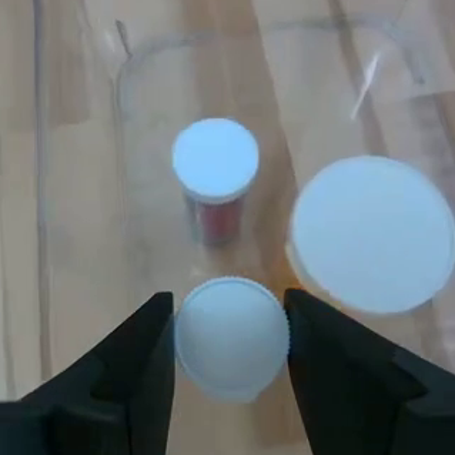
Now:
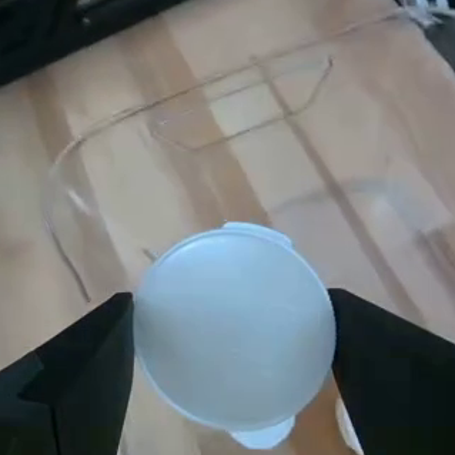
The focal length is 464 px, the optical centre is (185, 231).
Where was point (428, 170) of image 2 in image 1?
[448, 29]
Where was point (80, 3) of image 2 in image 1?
out of view
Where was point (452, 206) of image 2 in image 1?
out of view
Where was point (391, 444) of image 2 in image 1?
on the gripper
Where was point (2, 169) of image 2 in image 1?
out of view
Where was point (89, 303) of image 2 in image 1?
[37, 79]
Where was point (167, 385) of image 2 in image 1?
moved
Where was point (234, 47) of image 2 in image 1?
out of view
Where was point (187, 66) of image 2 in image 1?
out of view
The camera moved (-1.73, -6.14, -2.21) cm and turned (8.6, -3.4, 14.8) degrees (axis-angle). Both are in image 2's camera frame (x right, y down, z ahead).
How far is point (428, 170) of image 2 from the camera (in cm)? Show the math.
Match in image 1: (448, 29)
Lens distortion: small
With the camera's turn undone = (448, 29) rotated by (-8.6, 3.4, -14.8) degrees = (417, 41)
Disparity in y = 41 - 170 = -129 px
Pixels from centre = 41 - 231 = -190 px
Depth = (focal length * move down - pixels from centre * move ahead) / disparity = (464 * (-6.14) - (-190) * (-2.21)) / (-129) = (-2848.96 - 419.9) / (-129) = -3268.86 / (-129) = 25.3 cm
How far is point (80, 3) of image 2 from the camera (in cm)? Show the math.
Match in image 1: out of view, so can't triangulate
Depth ≈ 32.9 cm
